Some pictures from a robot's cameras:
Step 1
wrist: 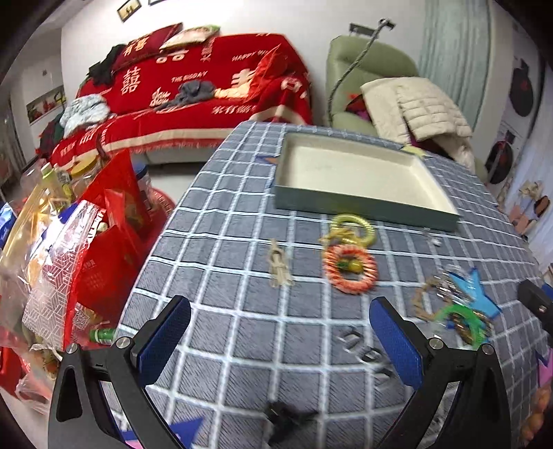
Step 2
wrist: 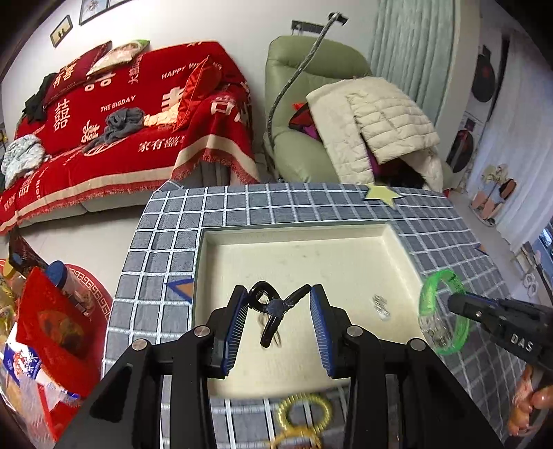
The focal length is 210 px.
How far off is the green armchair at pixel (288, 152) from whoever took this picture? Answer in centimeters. 68.2
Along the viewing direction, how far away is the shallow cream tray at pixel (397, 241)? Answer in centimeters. 29.6
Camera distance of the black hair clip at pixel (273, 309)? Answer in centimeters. 13.1
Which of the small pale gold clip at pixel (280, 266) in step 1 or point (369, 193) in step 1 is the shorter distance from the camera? small pale gold clip at pixel (280, 266) in step 1
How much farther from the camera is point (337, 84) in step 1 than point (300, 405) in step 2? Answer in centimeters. 56.6
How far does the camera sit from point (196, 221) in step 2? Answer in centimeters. 33.2
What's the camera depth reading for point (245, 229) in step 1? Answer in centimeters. 24.6
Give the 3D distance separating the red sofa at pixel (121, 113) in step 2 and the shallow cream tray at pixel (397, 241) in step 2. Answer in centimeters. 141.7
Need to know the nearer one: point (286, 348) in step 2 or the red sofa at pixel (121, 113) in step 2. point (286, 348) in step 2
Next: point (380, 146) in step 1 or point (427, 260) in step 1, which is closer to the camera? point (427, 260) in step 1
